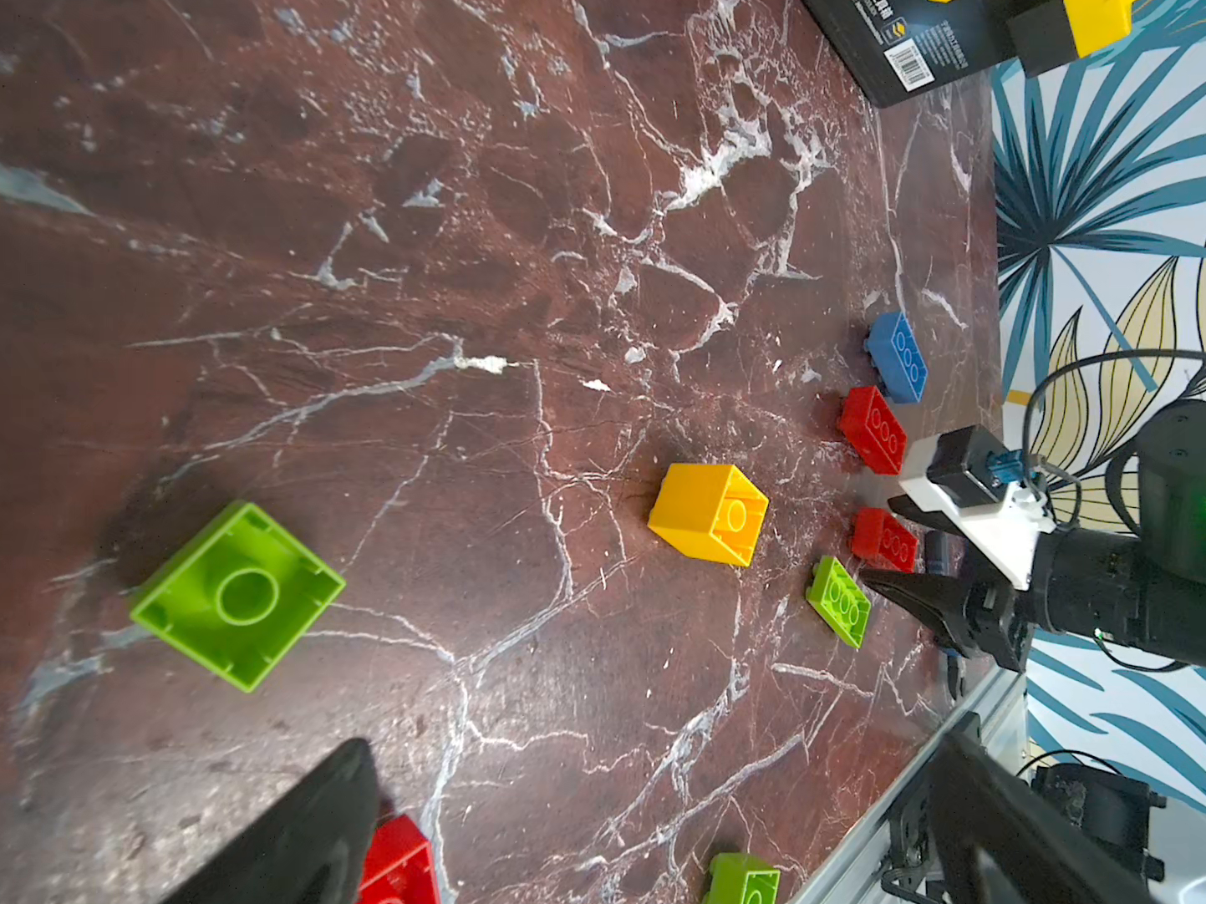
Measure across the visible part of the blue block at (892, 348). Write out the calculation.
True span ≈ 7.0 cm
Opposite edges: (880, 317), (913, 402)
Span in pixels = √((913 − 880)² + (402 − 317)²) = 91 px
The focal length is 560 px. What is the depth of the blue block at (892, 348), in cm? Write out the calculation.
Distance from the camera = focal length × true span / span in pixels = 560 × 7.0 / 91 = 43.1 cm
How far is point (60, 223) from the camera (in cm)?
13.4
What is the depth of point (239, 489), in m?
0.158
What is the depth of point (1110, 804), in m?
0.415
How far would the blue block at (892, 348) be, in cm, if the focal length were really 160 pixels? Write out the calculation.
Distance from the camera = focal length × true span / span in pixels = 160 × 7.0 / 91 = 12.3 cm
